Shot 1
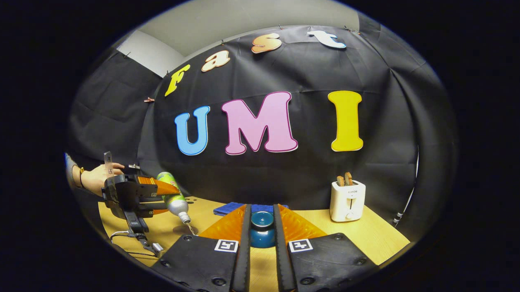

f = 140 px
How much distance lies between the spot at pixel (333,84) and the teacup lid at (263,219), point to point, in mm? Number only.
665
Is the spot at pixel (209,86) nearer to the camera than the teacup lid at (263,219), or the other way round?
teacup lid at (263,219)
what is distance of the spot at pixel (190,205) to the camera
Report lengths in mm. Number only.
699
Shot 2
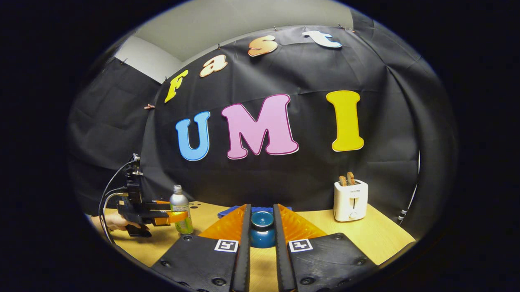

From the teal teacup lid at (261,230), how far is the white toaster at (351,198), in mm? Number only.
421
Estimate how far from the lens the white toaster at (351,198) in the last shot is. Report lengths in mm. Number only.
345
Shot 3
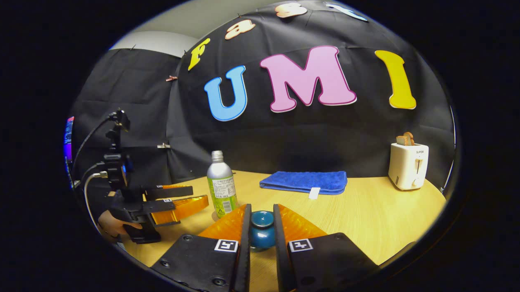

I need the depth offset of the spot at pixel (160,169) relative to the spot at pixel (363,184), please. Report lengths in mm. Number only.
572
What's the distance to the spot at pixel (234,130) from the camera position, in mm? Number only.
756
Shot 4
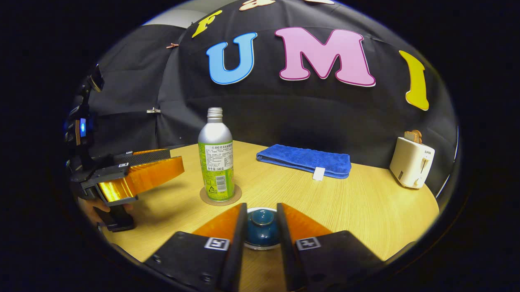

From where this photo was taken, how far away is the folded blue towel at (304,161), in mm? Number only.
445
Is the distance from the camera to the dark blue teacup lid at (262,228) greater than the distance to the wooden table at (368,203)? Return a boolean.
False
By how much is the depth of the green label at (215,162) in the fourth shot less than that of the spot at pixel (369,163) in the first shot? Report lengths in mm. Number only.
228
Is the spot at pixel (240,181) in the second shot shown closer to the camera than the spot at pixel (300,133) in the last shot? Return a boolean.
False
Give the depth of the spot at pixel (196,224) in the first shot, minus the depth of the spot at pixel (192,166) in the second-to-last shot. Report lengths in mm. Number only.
-565
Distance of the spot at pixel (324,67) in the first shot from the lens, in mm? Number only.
514
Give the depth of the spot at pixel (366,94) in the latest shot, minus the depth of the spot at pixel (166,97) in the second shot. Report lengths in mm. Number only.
-792
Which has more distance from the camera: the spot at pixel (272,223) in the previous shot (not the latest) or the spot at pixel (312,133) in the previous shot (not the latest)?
spot at pixel (312,133) in the previous shot (not the latest)
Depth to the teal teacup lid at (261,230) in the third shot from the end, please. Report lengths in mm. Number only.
95
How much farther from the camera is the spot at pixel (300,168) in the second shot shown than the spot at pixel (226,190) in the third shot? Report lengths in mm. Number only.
302
